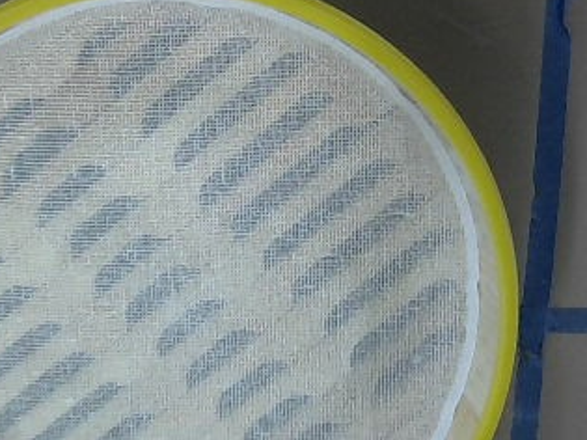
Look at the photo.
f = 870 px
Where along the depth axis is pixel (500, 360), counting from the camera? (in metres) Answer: The distance from the camera to pixel (500, 360) is 0.280 metres.
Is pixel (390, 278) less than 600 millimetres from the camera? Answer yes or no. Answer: yes
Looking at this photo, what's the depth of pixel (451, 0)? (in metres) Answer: The camera sees pixel (451, 0) at a depth of 0.311 metres.
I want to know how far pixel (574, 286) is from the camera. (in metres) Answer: The camera is separated from pixel (574, 286) by 0.339 metres.
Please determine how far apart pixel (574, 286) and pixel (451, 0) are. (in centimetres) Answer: The vector from pixel (574, 286) to pixel (451, 0) has a length of 11.6 centimetres.
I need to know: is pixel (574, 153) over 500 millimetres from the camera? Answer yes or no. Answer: no
